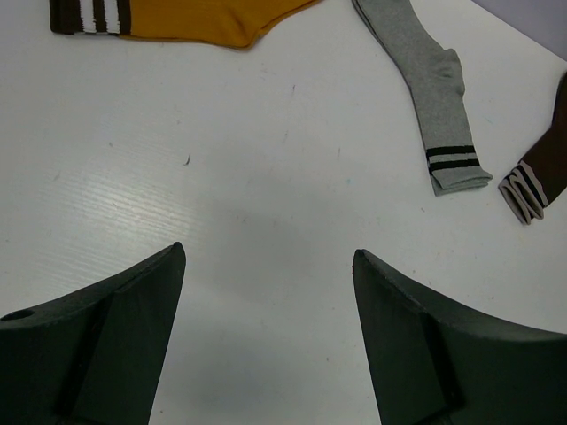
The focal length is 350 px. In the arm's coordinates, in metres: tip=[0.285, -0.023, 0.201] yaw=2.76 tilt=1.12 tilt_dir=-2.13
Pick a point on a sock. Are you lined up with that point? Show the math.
Sock: pixel (430, 68)
Spot straight below the gripper: (207, 272)
Error right in the image ≈ 0.266 m
Error up in the image ≈ 0.266 m
Image right, in the arm's axes = (cos(yaw), sin(yaw)) = (cos(2.76), sin(2.76)) = (-0.928, 0.372)
Image up, in the arm's axes = (-sin(yaw), cos(yaw)) = (-0.372, -0.928)
Move = error right · image right + error up · image up = 0.266 · (-0.928, 0.372) + 0.266 · (-0.372, -0.928) = (-0.346, -0.148) m
Target = tip + move = (0.285, -0.023) + (-0.346, -0.148) = (-0.061, -0.171) m
Length of the move = √((-0.346)² + (-0.148)²) = 0.376 m
Lined up (within 0.02 m)? 0.376 ≥ 0.02, so no
